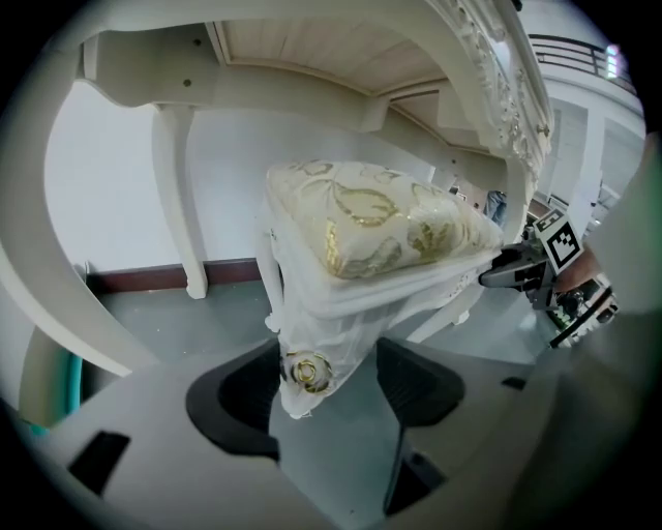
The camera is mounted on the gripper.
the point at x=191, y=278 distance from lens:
0.419 metres
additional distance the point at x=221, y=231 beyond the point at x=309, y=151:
0.059 metres
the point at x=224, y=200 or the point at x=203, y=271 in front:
the point at x=224, y=200
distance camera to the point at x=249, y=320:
0.448 metres
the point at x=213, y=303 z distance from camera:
0.461 metres
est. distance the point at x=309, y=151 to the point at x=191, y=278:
0.541 metres
